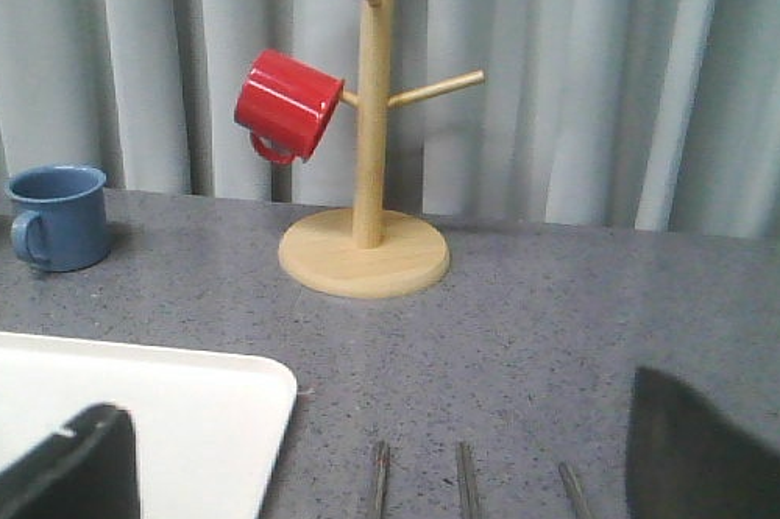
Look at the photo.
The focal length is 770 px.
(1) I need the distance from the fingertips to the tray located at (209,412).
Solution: 383 millimetres
